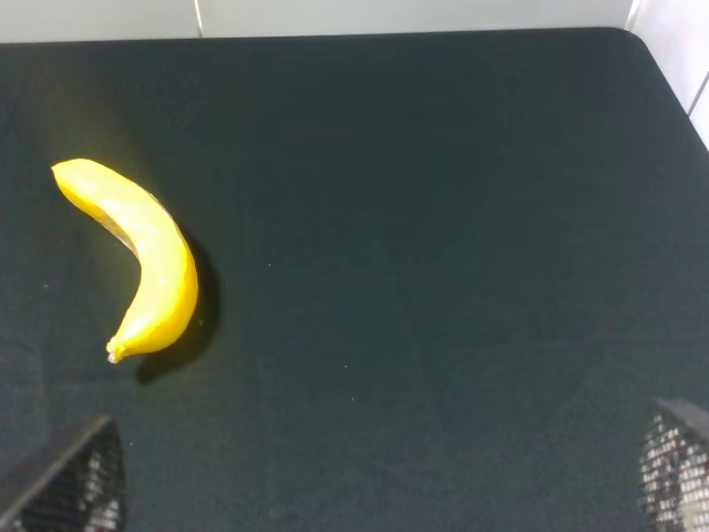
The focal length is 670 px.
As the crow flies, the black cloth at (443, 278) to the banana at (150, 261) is 19.3 centimetres.
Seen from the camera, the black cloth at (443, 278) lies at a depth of 46.4 centimetres.
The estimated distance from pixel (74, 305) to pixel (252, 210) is 13.8 centimetres.
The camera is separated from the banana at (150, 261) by 41.1 centimetres.
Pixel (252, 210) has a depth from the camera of 50.0 centimetres.
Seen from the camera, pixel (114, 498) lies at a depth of 12.0 centimetres.
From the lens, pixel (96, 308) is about 44.0 centimetres away.
